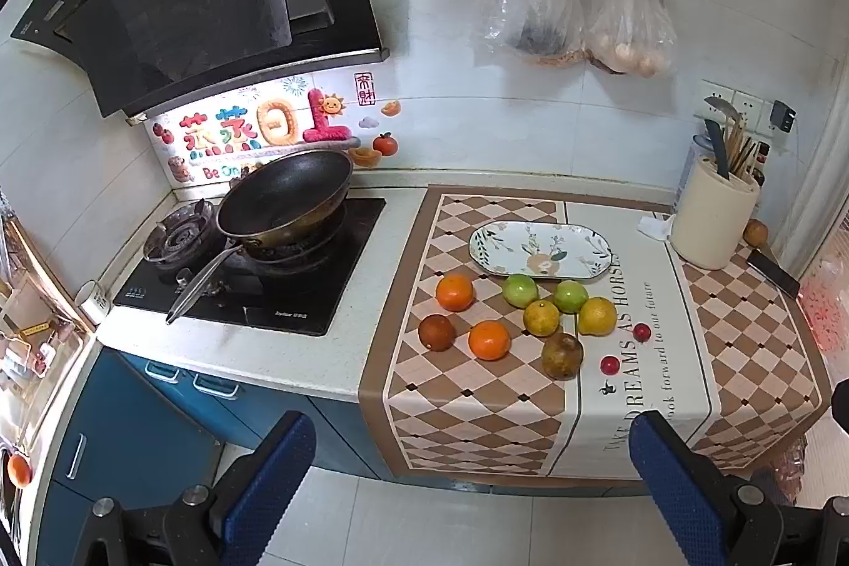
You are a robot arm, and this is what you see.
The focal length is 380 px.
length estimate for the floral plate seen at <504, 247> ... 0.279 metres
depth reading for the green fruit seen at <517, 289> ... 0.621 metres
